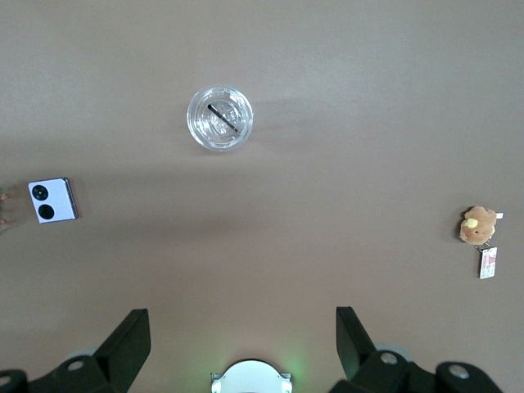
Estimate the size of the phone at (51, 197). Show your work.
True size: about 8.5 cm
Opposite edges: (47, 180), (58, 221)
Apparent size = sqrt((58 - 47)^2 + (221 - 180)^2) = 42 px
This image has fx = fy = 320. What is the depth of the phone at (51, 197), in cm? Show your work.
Depth = focal length * true size / apparent size = 320 * 8.5 / 42 = 64.8 cm
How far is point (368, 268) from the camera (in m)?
0.676
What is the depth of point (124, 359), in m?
0.123
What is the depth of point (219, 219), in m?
0.652
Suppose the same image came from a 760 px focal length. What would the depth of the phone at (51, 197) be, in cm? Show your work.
Depth = focal length * true size / apparent size = 760 * 8.5 / 42 = 153.8 cm
